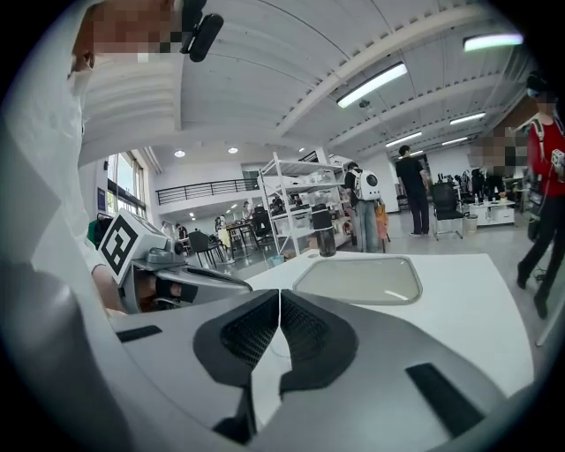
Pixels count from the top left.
1. distance the spot at pixel column 390, row 184 and the spot at pixel column 175, row 126
In feet, please. Number only.
23.4
2. Estimate the camera's range to the spot at pixel column 392, row 214. In feet, please. Number only.
15.9
3. Compute the depth of the spot at pixel column 175, row 126 in camera coordinates. In feet, please. Number only.
4.7
4. What's the camera's distance to the spot at pixel column 400, row 222? In feet, please. Number only.
10.9
5. What is the distance between the camera and the spot at pixel column 302, row 222? In feet, please. Number only.
7.5
6. Distance of the spot at pixel column 334, row 297 from the lens? In feet, please. Number only.
1.0
